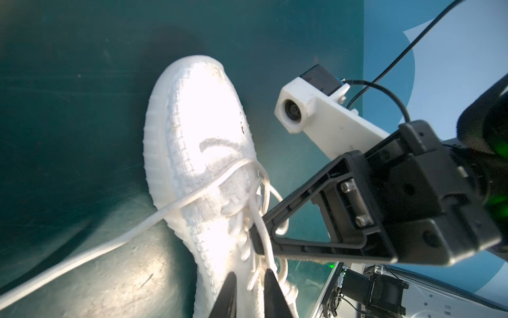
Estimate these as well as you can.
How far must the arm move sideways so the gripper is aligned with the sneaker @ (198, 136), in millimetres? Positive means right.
-31

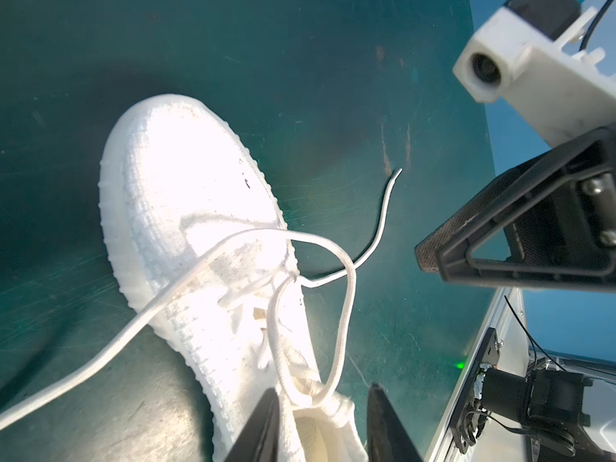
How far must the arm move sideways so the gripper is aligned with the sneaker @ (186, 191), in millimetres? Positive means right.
-62

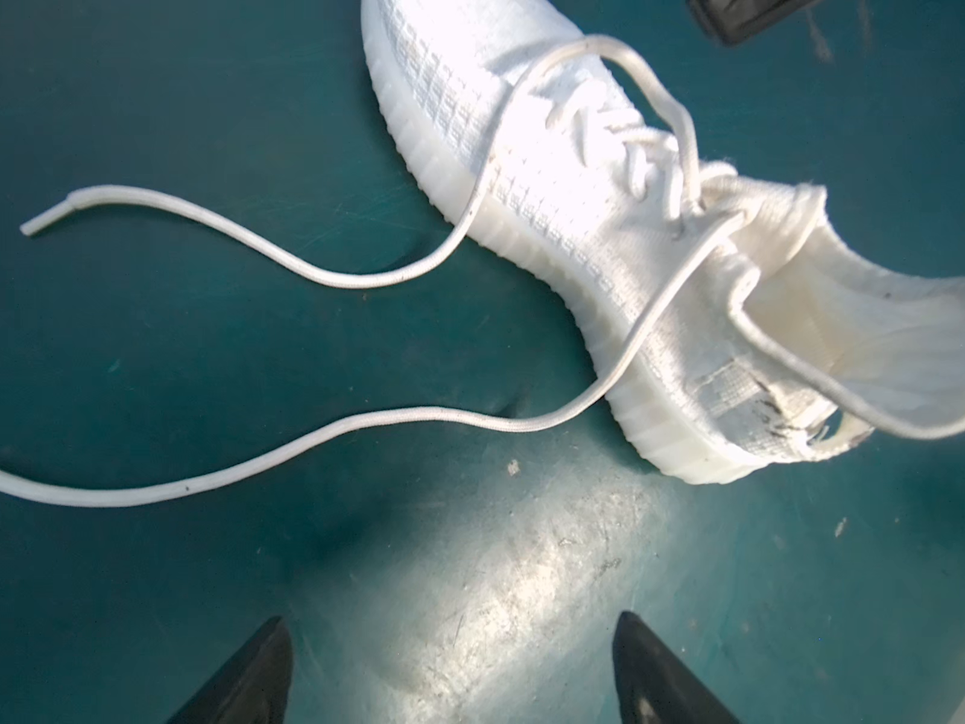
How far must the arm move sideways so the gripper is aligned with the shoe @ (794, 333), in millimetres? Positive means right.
+114

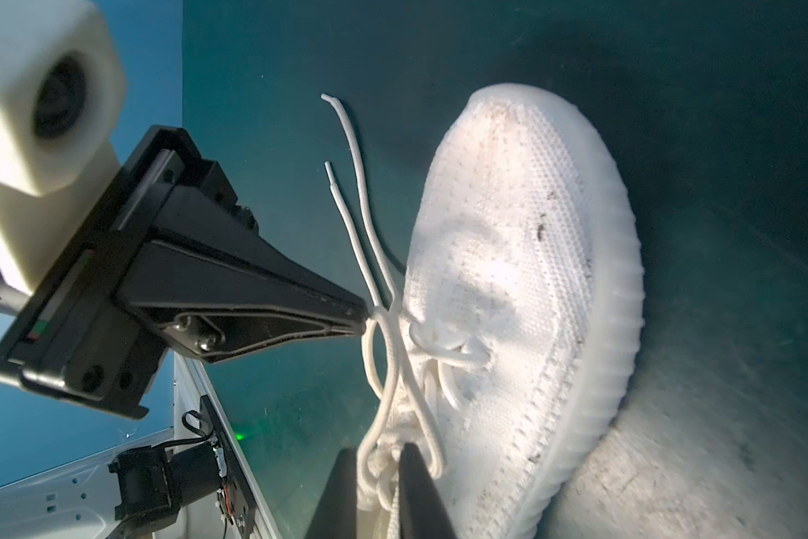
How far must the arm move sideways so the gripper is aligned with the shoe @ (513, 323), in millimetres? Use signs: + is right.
+51

